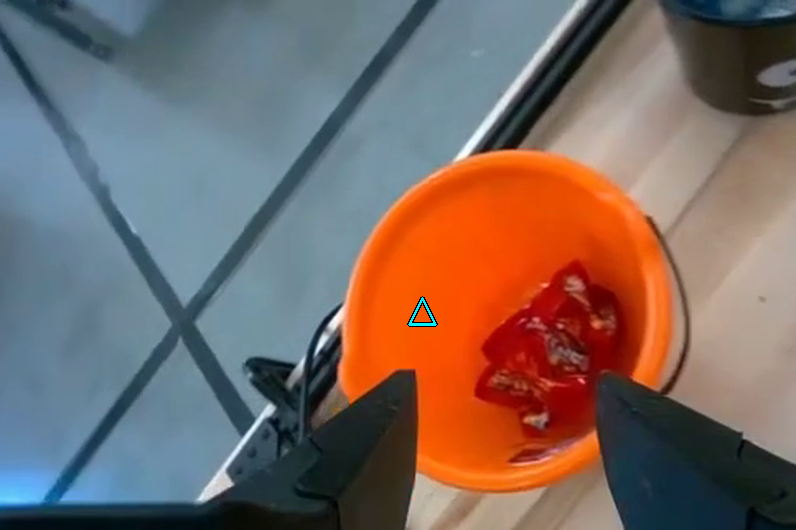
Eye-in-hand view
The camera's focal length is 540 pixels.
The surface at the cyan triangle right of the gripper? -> nope
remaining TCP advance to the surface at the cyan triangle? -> ~212 mm
